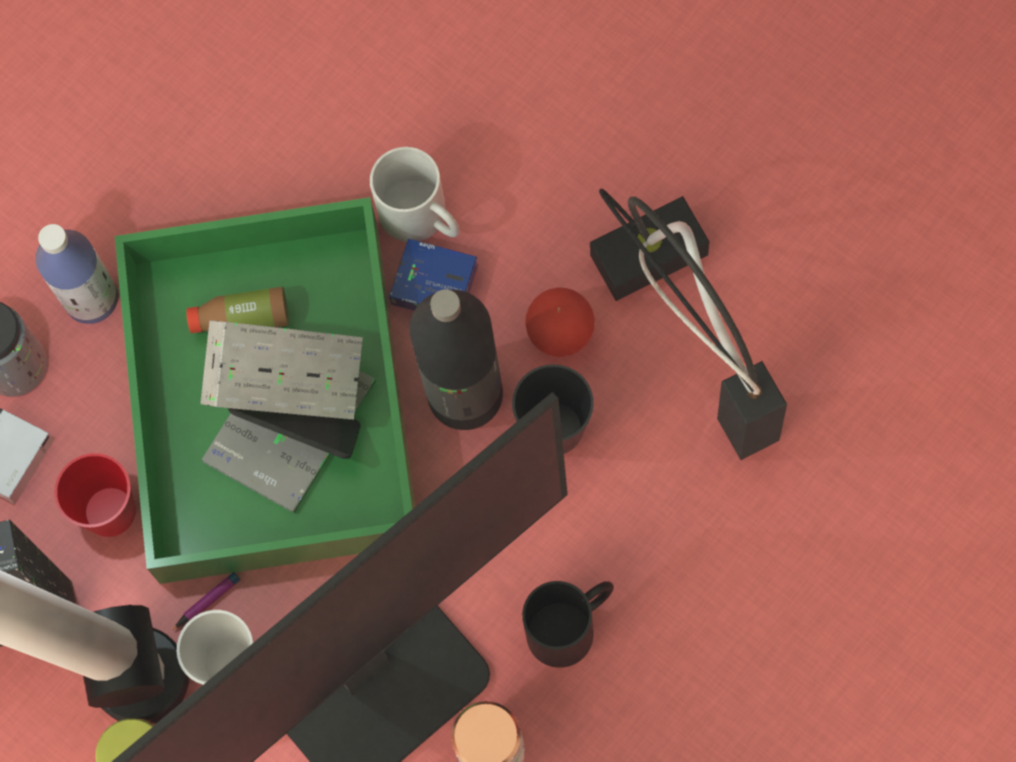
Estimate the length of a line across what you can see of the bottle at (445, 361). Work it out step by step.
Physical size ≈ 8.5 cm
Opposite edges: (418, 367), (496, 351)
Size in the image = √((496 - 418)² + (367 - 351)²) = 80 px
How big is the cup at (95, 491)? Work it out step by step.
Physical size ≈ 9.4 cm
Opposite edges: (58, 475), (135, 509)
Size in the image = √((135 - 58)² + (509 - 475)²) = 84 px
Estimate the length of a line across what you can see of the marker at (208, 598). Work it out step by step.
Physical size ≈ 9.3 cm
Opposite edges: (172, 629), (236, 576)
Size in the image = √((236 - 172)² + (629 - 576)²) = 83 px
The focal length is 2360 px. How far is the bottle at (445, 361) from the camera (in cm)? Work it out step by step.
Distance = focal length · physical size / size in the image = 2360 · 8.5 / 80 = 250.8 cm
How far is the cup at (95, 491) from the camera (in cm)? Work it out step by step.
Distance = focal length · physical size / size in the image = 2360 · 9.4 / 84 = 264.1 cm
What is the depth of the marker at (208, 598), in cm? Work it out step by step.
Distance = focal length · physical size / size in the image = 2360 · 9.3 / 83 = 264.4 cm
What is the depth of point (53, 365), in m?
2.769
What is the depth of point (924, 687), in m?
2.601
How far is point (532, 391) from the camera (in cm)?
266.9
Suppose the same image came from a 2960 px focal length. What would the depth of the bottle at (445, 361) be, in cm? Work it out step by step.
Distance = focal length · physical size / size in the image = 2960 · 8.5 / 80 = 314.5 cm
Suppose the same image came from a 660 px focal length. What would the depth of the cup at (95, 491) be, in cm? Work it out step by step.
Distance = focal length · physical size / size in the image = 660 · 9.4 / 84 = 73.9 cm
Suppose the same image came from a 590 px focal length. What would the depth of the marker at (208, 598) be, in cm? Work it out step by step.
Distance = focal length · physical size / size in the image = 590 · 9.3 / 83 = 66.1 cm
